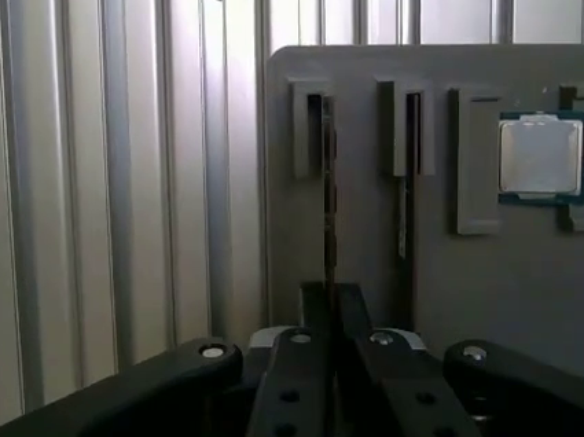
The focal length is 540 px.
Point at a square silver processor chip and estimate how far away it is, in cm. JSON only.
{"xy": [540, 144], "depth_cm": 21.1}
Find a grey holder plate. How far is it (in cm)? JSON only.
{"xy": [555, 283], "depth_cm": 22.5}
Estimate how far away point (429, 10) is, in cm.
22.1
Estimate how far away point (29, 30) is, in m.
0.214
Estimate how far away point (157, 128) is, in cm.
22.0
